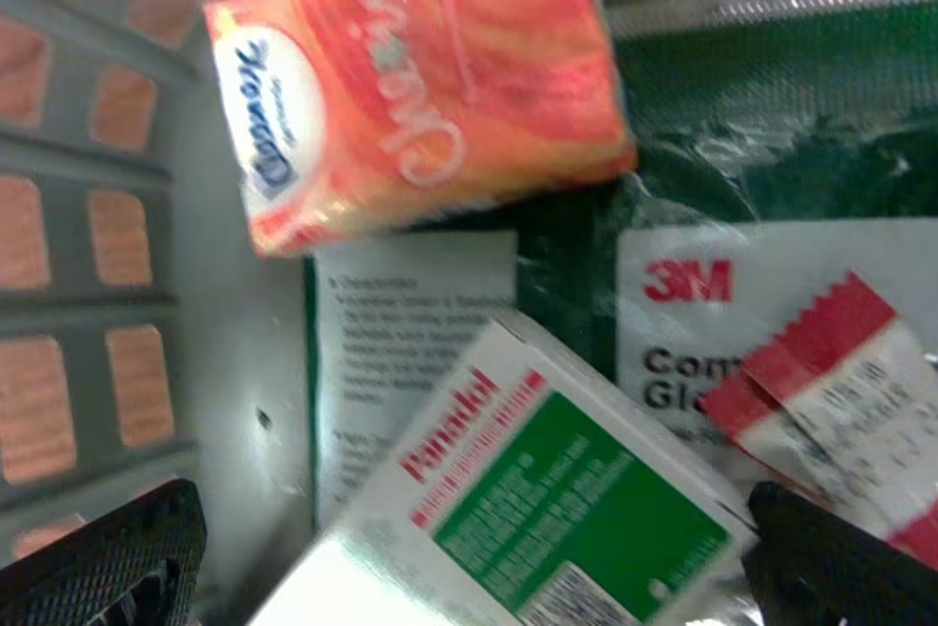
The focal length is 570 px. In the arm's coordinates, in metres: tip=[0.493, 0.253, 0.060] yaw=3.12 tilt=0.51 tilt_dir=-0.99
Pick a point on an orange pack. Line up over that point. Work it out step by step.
Orange pack: at (417, 106)
Going straight down, the gripper lands at: (460, 513)
Offset right in the image ≈ -0.010 m
Offset up in the image ≈ 0.070 m
Image right, in the arm's axes = (cos(yaw), sin(yaw)) = (cos(3.12), sin(3.12)) = (-1.000, 0.022)
Image up, in the arm's axes = (-sin(yaw), cos(yaw)) = (-0.022, -1.000)
Move = offset right × image right + offset up × image up = -0.010 × (-1.000, 0.022) + 0.070 × (-0.022, -1.000) = (0.008, -0.070) m
Target = tip + move = (0.493, 0.253) + (0.008, -0.070) = (0.501, 0.183) m
Length of the move = √(0.008² + (-0.070)²) = 0.070 m
Lined up before moving (within 0.02 m)? 0.070 ≥ 0.02, so no
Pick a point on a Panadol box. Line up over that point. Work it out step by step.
Panadol box: at (537, 515)
Going straight down, the gripper lands at: (460, 513)
Offset right in the image ≈ 0.014 m
Offset up in the image ≈ 0.002 m
Image right, in the arm's axes = (cos(yaw), sin(yaw)) = (cos(3.12), sin(3.12)) = (-1.000, 0.022)
Image up, in the arm's axes = (-sin(yaw), cos(yaw)) = (-0.022, -1.000)
Move = offset right × image right + offset up × image up = 0.014 × (-1.000, 0.022) + 0.002 × (-0.022, -1.000) = (-0.014, -0.002) m
Target = tip + move = (0.493, 0.253) + (-0.014, -0.002) = (0.479, 0.251) m
Length of the move = √((-0.014)² + (-0.002)²) = 0.014 m
Lined up before moving (within 0.02 m)? 0.014 < 0.02, so yes
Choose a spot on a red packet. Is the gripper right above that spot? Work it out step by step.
Red packet: at (838, 407)
Going straight down, the gripper lands at: (460, 513)
Offset right in the image ≈ 0.060 m
Offset up in the image ≈ 0.019 m
Image right, in the arm's axes = (cos(yaw), sin(yaw)) = (cos(3.12), sin(3.12)) = (-1.000, 0.022)
Image up, in the arm's axes = (-sin(yaw), cos(yaw)) = (-0.022, -1.000)
Move = offset right × image right + offset up × image up = 0.060 × (-1.000, 0.022) + 0.019 × (-0.022, -1.000) = (-0.060, -0.018) m
Target = tip + move = (0.493, 0.253) + (-0.060, -0.018) = (0.433, 0.235) m
Length of the move = √((-0.060)² + (-0.018)²) = 0.063 m
Lined up (within 0.02 m)? 0.063 ≥ 0.02, so no
